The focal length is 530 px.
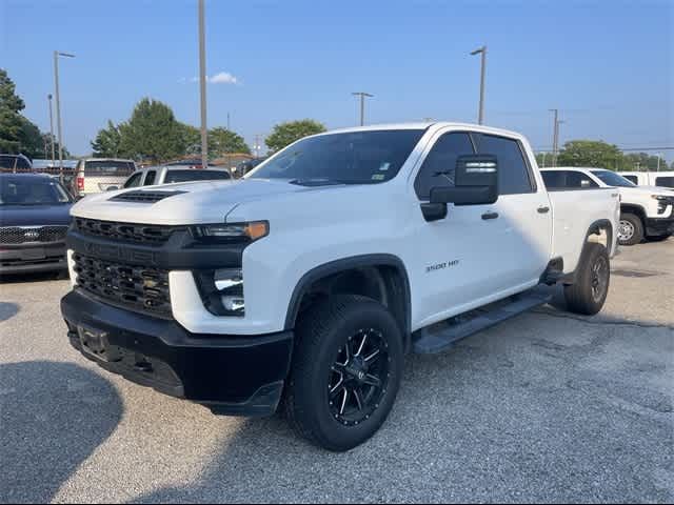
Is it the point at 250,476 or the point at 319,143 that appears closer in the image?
the point at 250,476

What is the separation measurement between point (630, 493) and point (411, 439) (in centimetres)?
112

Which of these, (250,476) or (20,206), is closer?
(250,476)

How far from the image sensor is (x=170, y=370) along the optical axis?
2562 mm

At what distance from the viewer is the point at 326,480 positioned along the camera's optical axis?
269 cm

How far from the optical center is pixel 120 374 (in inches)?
114

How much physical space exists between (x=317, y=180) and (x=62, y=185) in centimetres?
691

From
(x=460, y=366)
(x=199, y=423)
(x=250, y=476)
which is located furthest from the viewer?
(x=460, y=366)

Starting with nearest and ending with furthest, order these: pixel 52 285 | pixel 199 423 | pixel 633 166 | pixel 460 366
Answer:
pixel 199 423 < pixel 460 366 < pixel 52 285 < pixel 633 166

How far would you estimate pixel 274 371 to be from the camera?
8.48 feet

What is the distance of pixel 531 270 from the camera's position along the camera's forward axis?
4.75 m

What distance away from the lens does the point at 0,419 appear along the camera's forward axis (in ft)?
10.9

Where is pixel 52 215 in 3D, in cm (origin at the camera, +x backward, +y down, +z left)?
(-743, -52, 397)

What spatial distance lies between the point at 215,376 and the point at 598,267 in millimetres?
4804

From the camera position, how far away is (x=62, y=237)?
7289 mm

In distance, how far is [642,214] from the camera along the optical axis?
40.4ft

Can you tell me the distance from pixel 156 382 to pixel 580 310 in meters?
4.72

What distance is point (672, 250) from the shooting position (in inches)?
460

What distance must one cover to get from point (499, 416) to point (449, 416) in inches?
12.7

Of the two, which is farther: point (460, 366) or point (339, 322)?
point (460, 366)

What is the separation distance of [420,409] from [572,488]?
1070 mm

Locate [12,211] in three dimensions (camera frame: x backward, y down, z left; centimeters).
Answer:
(-727, -55, 443)

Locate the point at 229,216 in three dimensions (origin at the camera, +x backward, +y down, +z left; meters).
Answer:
(-2.50, -0.17, 0.51)
